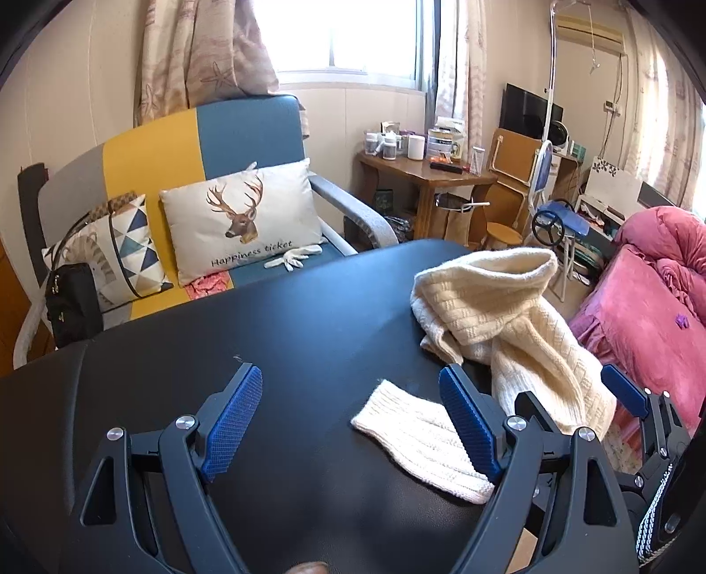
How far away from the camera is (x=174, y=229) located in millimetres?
713

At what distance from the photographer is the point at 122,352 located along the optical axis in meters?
0.354

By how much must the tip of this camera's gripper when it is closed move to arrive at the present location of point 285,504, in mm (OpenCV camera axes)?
(-73, 203, 100)

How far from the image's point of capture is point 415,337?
420 mm

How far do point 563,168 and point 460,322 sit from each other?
2474mm

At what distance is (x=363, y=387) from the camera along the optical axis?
354 millimetres

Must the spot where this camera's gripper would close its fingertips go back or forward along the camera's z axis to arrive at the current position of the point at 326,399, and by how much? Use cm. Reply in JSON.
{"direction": "forward", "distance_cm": 20.9}

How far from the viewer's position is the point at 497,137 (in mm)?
1613

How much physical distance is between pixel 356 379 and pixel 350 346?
0.189ft

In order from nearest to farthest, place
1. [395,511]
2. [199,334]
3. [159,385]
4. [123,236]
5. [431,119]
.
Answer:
1. [395,511]
2. [159,385]
3. [199,334]
4. [123,236]
5. [431,119]

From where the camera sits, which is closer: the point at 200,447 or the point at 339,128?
the point at 200,447

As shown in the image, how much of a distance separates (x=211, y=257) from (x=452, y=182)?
96.3cm

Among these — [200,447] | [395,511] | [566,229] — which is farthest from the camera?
[566,229]

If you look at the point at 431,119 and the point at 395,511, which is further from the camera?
the point at 431,119

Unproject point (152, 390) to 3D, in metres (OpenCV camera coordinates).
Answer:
(-0.305, 0.148, 0.314)

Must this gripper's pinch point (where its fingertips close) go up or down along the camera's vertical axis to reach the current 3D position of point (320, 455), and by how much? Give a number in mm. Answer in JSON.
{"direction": "down", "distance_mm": 159}

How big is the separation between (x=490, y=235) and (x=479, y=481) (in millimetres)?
1374

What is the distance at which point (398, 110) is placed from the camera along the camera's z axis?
1236mm

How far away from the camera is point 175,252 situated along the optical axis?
2.439 ft

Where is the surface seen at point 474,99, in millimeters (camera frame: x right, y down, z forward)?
(681, -1070, 1084)

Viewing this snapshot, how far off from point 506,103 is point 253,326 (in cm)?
227.3

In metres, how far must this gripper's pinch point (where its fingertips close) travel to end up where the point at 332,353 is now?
0.272

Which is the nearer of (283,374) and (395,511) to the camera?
(395,511)

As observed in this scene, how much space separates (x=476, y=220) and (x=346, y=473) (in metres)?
1.362

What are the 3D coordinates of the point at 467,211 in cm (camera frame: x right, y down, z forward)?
(54.4, -38.5, 113.7)

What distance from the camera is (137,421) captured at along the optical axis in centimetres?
26.9

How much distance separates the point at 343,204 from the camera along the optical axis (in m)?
0.813
